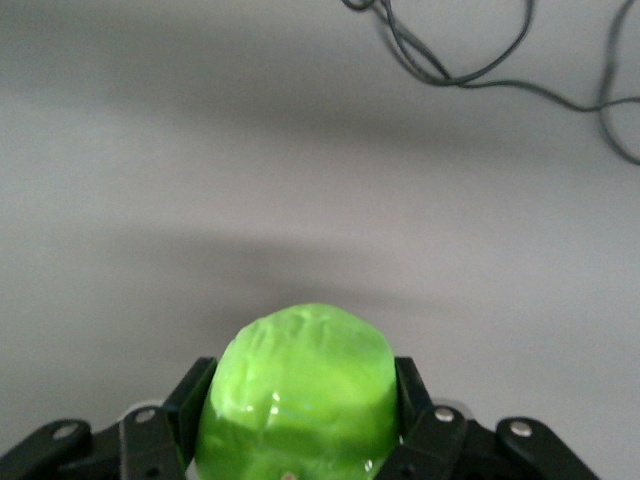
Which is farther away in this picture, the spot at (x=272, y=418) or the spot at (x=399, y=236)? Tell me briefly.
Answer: That would be the spot at (x=399, y=236).
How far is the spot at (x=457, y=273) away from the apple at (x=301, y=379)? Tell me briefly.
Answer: Estimated: 11.8 inches.
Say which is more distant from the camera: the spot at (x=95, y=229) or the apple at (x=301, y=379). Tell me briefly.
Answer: The spot at (x=95, y=229) sits farther back.
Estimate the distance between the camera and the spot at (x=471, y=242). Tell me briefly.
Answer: 14.4 inches or so.
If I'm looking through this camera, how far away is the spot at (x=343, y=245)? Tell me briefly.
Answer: 14.7 inches or so.
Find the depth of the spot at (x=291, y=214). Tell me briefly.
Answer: Close to 14.7 inches.
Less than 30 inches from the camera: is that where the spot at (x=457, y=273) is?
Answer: yes
